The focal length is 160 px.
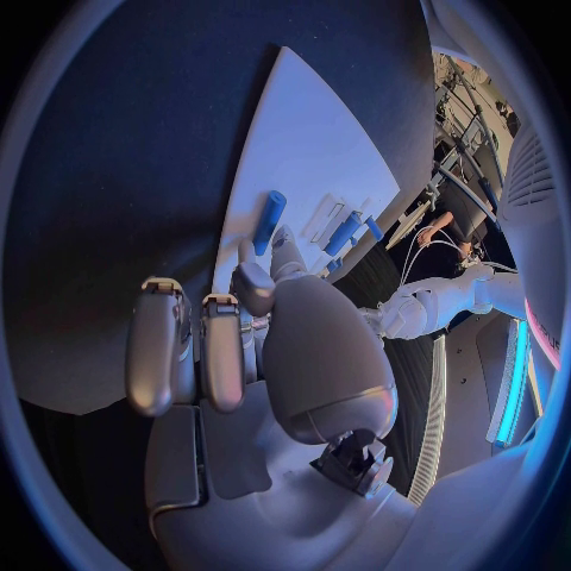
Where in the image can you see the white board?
(309,132)

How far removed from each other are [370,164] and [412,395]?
2163mm

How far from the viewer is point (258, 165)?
0.306 feet

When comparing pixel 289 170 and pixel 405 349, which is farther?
pixel 405 349

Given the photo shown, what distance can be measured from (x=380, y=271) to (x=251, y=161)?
2250mm

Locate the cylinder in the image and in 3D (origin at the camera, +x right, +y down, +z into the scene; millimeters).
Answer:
(269, 221), at (-9, -39, 121)

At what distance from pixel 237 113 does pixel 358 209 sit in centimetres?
18.5

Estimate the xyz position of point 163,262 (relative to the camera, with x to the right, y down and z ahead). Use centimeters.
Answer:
(-9.2, -1.4, 10.5)

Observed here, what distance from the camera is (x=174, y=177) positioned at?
0.070 meters

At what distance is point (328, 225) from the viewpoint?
190 mm

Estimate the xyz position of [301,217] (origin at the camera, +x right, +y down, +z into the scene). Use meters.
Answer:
(0.022, -0.059, 0.167)

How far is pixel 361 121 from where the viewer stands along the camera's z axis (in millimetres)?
103

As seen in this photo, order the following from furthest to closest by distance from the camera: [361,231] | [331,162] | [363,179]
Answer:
[361,231], [363,179], [331,162]

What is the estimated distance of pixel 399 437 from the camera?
40.58 inches

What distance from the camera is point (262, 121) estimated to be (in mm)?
72

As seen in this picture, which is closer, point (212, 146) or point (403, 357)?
point (212, 146)

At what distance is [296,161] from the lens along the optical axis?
4.20 inches

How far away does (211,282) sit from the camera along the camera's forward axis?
163 mm

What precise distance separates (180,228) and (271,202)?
2.66 inches
